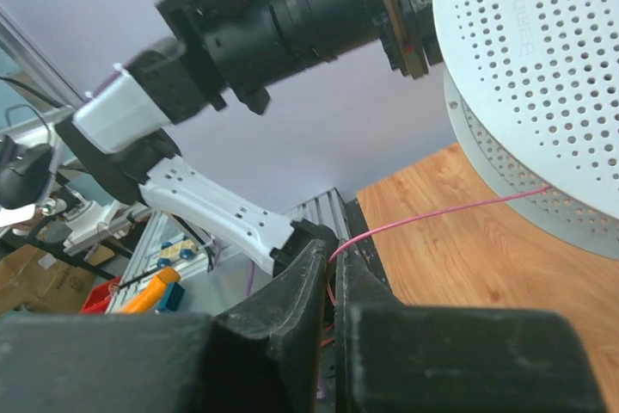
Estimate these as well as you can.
| lateral move to align with the grey perforated spool at 575,223 | Right by 0.108 metres. |
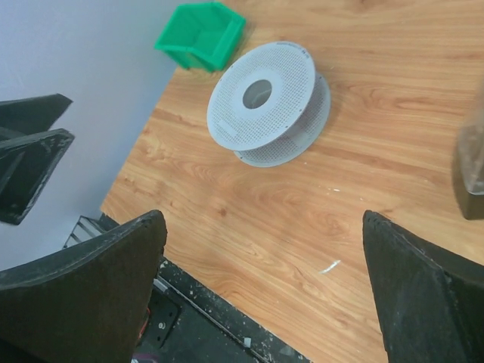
| lateral move to align with the spool | Right by 0.001 metres. |
